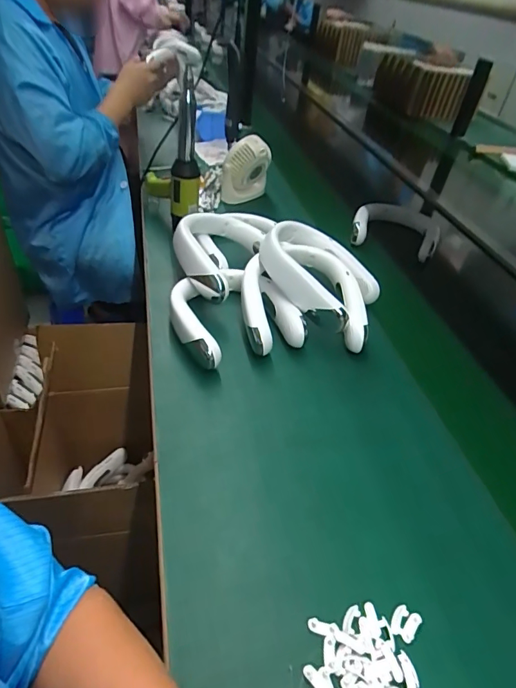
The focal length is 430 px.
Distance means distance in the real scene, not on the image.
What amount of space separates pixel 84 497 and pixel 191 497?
0.278 meters

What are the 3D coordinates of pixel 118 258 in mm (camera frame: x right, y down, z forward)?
(-382, -232, 1177)

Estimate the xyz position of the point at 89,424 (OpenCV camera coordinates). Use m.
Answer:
(-0.418, 0.200, 1.071)

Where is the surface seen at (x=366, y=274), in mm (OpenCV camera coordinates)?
(200, -129, 797)

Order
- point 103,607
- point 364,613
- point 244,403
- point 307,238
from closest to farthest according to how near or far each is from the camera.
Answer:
1. point 103,607
2. point 364,613
3. point 244,403
4. point 307,238

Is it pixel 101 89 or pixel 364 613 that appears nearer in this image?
pixel 364 613

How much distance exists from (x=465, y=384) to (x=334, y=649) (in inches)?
26.84

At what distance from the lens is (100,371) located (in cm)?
103.1

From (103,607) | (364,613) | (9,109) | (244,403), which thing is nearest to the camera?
(103,607)

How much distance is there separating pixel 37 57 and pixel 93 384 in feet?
2.279

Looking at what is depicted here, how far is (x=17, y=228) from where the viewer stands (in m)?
1.164

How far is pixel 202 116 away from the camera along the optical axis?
1440 millimetres

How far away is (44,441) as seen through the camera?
3.439 ft

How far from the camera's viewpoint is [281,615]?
0.407 m

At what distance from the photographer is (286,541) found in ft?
1.515

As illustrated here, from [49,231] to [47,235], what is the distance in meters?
0.014

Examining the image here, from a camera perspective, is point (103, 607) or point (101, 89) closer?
point (103, 607)

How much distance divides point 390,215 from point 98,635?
3.475 ft

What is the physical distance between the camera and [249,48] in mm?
1807

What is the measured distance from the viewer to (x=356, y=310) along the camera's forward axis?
0.693 m

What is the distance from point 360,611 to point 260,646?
9.9cm

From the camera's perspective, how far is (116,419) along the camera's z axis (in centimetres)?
108.5

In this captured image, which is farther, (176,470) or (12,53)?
(12,53)
